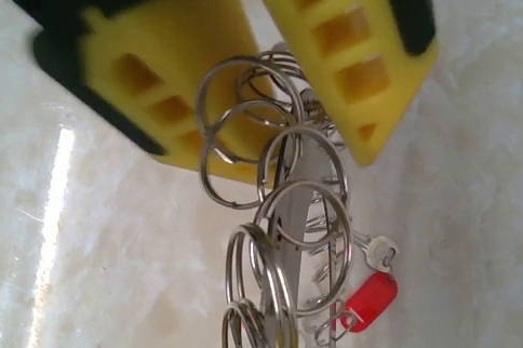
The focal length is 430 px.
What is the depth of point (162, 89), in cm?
9.4
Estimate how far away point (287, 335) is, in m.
0.077
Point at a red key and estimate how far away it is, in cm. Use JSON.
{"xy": [371, 299], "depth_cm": 28.8}
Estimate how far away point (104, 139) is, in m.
0.295
